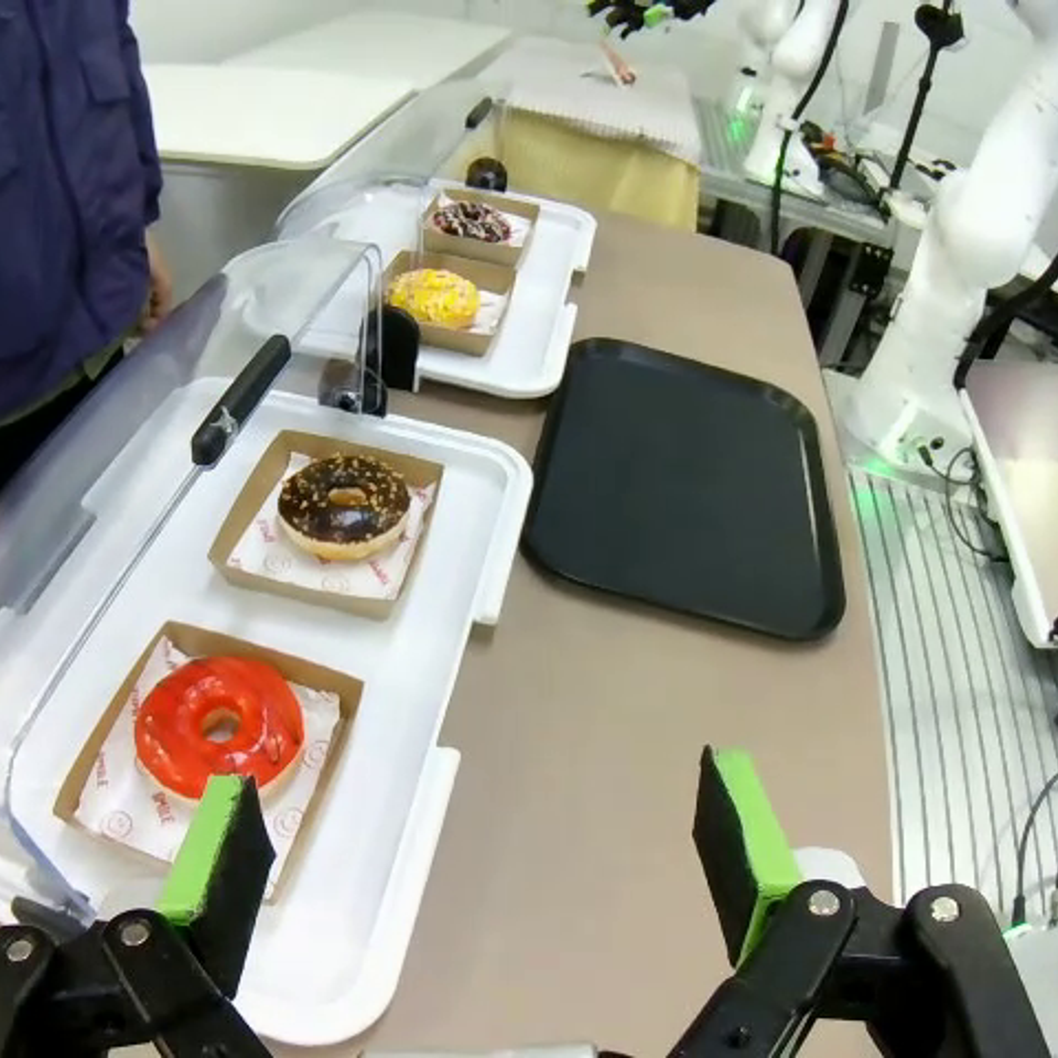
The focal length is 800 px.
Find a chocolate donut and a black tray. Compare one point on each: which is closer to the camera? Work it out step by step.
Chocolate donut: pixel (479, 221), depth ≈ 90.7 cm
Black tray: pixel (679, 497), depth ≈ 64.5 cm
Compare the depths: 64.5 < 90.7
Closer to the camera: black tray
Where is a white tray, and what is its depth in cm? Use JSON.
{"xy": [333, 937], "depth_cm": 37.5}
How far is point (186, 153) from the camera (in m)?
1.133
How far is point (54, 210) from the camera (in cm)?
58.8
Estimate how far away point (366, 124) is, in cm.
126.9
